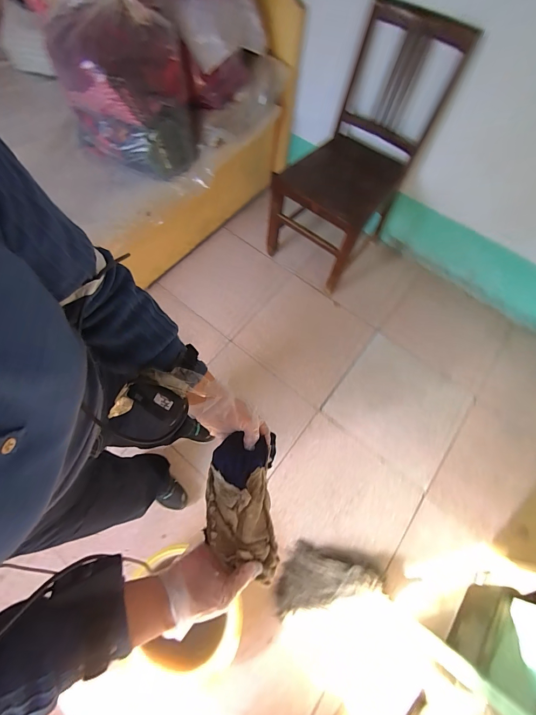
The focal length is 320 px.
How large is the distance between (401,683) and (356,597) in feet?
0.64

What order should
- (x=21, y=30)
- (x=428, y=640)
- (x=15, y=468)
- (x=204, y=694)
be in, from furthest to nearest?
(x=21, y=30)
(x=204, y=694)
(x=428, y=640)
(x=15, y=468)

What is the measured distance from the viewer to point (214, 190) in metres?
1.39

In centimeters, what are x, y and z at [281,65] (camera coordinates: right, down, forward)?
(5.3, -121.7, 124.3)

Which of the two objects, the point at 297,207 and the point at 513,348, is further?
the point at 513,348

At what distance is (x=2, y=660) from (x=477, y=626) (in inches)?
53.25

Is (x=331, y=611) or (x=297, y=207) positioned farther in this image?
(x=297, y=207)

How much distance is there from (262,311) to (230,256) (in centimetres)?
35.1

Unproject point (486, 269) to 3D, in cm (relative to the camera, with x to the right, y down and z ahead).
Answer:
(99.7, -42.4, 152.0)

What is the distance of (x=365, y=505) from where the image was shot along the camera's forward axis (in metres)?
1.26

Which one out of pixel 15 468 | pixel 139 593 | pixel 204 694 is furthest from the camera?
pixel 204 694

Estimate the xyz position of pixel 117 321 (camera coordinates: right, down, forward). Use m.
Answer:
(-0.178, -0.046, 0.369)

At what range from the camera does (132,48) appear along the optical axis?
898 mm

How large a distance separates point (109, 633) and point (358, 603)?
37.33 inches

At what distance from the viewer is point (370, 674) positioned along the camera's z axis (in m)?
0.98

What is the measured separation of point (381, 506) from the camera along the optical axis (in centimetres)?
126.3

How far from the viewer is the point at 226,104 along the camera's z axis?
1.22 metres

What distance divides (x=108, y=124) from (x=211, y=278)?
71.6 centimetres

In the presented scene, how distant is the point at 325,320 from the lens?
60.66 inches

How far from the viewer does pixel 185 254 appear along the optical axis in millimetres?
1559

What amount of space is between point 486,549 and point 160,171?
1.81 meters

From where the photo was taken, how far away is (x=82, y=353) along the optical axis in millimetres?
306

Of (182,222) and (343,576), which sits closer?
(343,576)
